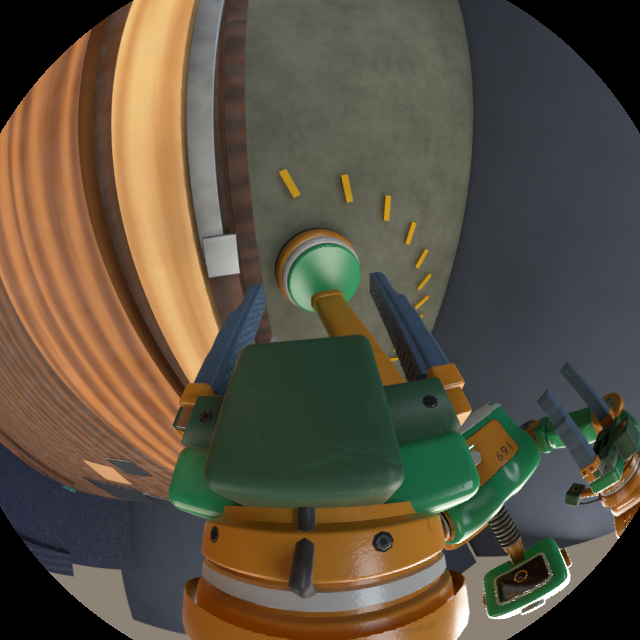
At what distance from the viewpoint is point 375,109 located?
0.712 metres

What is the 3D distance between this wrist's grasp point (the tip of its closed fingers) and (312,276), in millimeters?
811

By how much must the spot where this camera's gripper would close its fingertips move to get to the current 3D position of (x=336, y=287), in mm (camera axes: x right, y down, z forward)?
(80, -127, 866)

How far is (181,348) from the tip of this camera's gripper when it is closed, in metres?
0.223

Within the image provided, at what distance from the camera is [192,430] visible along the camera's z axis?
0.054m

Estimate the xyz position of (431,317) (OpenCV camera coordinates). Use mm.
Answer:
(957, -21, 1754)

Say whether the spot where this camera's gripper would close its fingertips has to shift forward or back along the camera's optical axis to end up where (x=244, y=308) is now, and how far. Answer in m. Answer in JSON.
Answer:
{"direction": "back", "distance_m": 0.034}

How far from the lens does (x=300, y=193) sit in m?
0.905

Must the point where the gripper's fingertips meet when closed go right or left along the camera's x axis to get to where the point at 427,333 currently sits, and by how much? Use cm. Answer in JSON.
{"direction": "right", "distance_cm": 5.3}

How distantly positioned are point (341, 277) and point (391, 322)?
3.012ft

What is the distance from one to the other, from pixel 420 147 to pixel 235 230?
3.952 feet

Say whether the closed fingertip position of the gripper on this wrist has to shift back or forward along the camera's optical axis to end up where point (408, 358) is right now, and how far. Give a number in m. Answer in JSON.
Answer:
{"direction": "back", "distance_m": 0.074}

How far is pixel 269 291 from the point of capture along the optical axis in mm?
1159

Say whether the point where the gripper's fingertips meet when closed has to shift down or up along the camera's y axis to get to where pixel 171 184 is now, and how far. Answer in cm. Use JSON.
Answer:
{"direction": "up", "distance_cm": 10.7}

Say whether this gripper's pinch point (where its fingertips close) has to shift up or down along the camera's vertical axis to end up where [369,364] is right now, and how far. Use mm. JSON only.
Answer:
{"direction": "down", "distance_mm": 33}

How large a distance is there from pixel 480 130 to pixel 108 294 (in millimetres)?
1837

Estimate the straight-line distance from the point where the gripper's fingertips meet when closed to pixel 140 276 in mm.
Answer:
205

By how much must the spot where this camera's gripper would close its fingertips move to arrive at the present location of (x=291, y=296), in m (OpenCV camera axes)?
(-0.125, -0.081, 0.824)

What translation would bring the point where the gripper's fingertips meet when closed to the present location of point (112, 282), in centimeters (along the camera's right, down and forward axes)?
(-23.8, -1.9, 1.0)

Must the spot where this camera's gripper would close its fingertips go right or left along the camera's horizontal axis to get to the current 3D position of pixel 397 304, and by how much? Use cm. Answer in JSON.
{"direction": "right", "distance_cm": 4.6}
